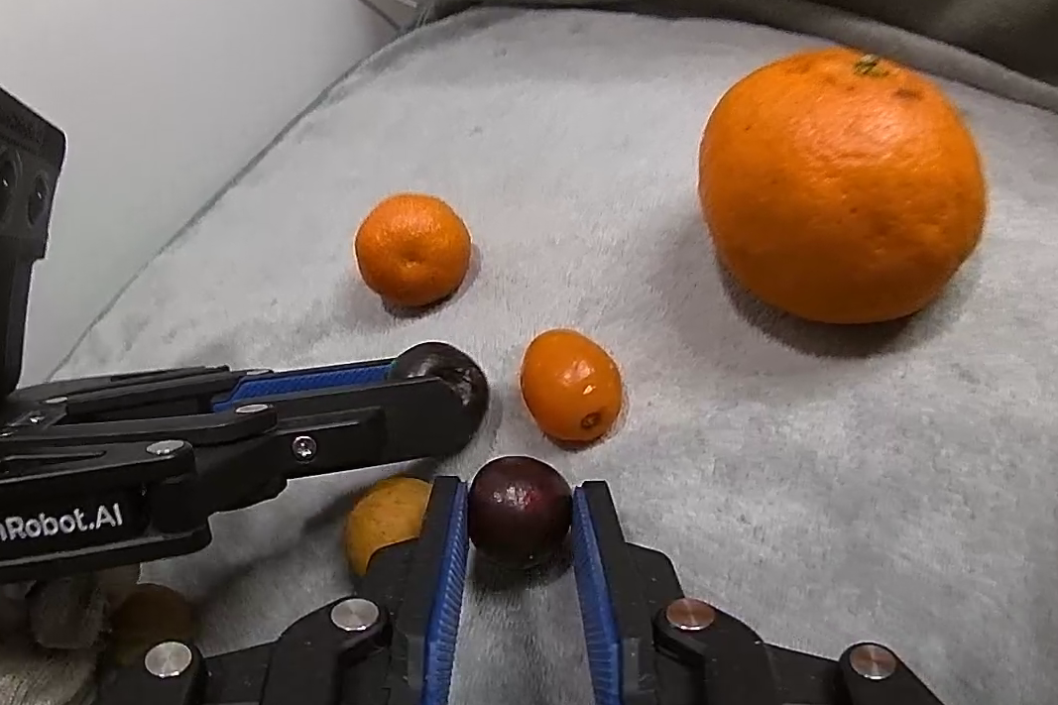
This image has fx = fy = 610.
**Question:** The mandarin, the kumquat: which is bigger in real life?
**Answer:** the mandarin

**Question:** Left or right: which way does the kumquat travel to reach the small brownish fruit seen at (x=151, y=615) in this shot?
**Answer:** left

**Question:** The mandarin doesn't move. Which way, right or left, does the small brownish fruit seen at (x=151, y=615) need to travel in the image to reach it?
**Answer:** right

**Question:** Moving the kumquat horizontally to reach the yellowish fruit seen at (x=385, y=519): right or left?
**Answer:** left

**Question:** As seen in the frame, should the yellowish fruit seen at (x=385, y=519) be carried up or down to reach the kumquat?
**Answer:** up

**Question:** Down or up in the picture: which way must the small brownish fruit seen at (x=151, y=615) go to end up at the mandarin?
**Answer:** up

